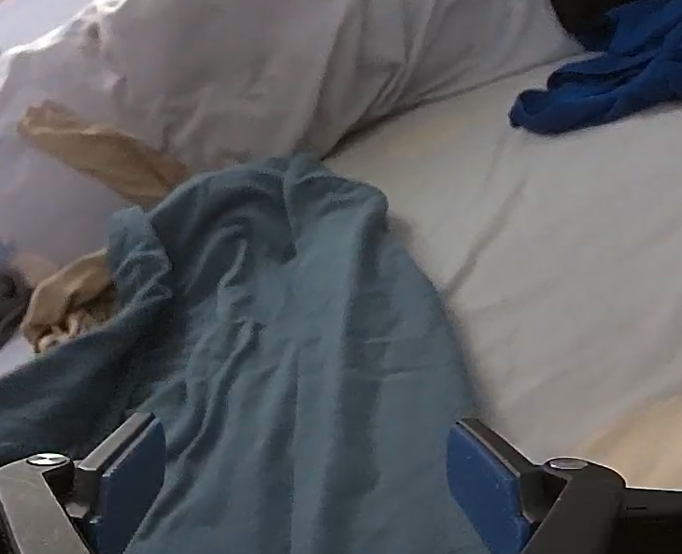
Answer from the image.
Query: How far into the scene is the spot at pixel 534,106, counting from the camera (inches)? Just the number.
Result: 24.8
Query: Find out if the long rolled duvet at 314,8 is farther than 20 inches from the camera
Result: yes
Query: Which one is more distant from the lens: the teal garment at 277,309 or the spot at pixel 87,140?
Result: spot at pixel 87,140
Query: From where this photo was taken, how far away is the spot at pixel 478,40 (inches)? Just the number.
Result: 32.1
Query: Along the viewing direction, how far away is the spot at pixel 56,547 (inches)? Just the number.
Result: 2.7
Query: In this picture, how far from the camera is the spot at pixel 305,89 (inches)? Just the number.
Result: 31.9
